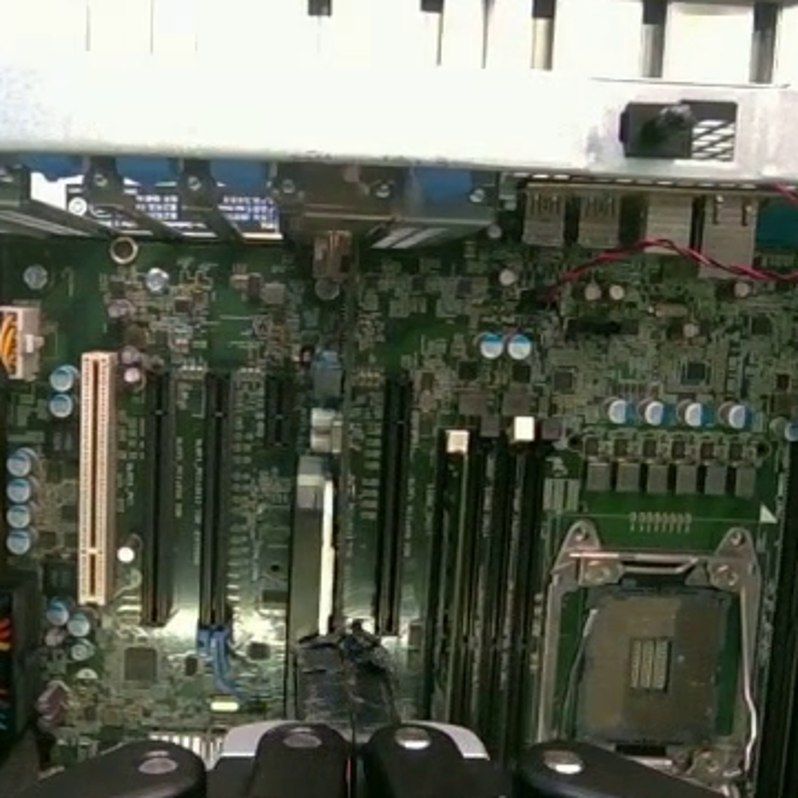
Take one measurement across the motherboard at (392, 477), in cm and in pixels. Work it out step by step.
Physical size ≈ 27.3 cm
Endpoints: (9, 460), (789, 496)
Size in pixels = √((789 − 9)² + (496 − 460)²) = 781 px
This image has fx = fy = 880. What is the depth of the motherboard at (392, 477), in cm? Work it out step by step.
Depth = focal length × physical size ÷ size in pixels = 880 × 27.3 ÷ 781 = 30.8 cm
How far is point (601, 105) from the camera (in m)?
0.147
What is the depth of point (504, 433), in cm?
29.9
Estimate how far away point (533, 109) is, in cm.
14.7
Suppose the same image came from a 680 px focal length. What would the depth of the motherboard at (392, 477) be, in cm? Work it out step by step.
Depth = focal length × physical size ÷ size in pixels = 680 × 27.3 ÷ 781 = 23.8 cm
